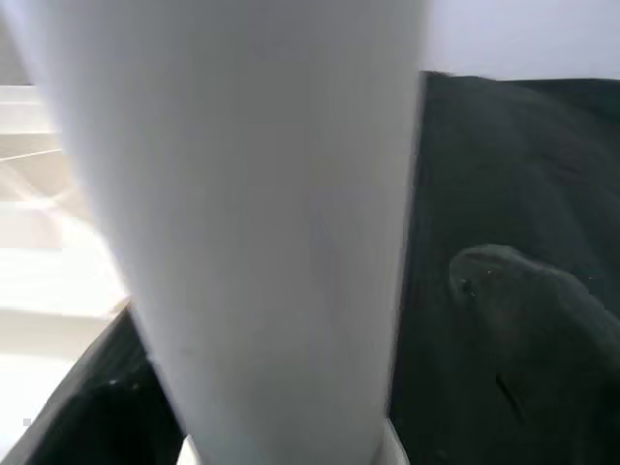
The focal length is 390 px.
[INFO] the spot at pixel <342, 449> ↔ the spot at pixel <203, 155> distance (centimetres): 5
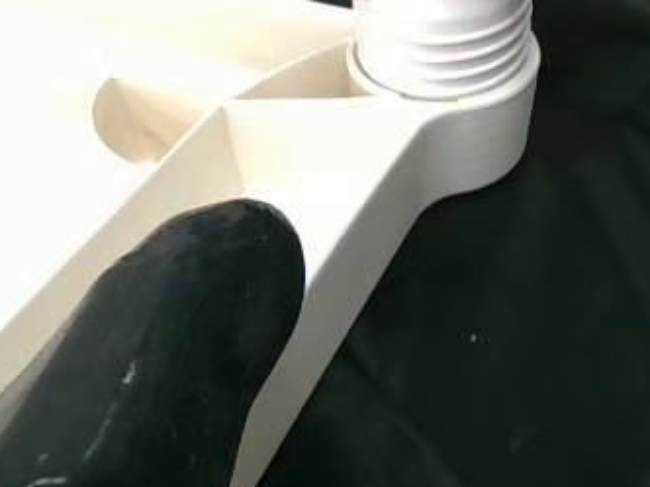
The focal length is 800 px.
[INFO] the spot at pixel <216, 221> ↔ the spot at pixel <32, 386> distance (centimetres): 3
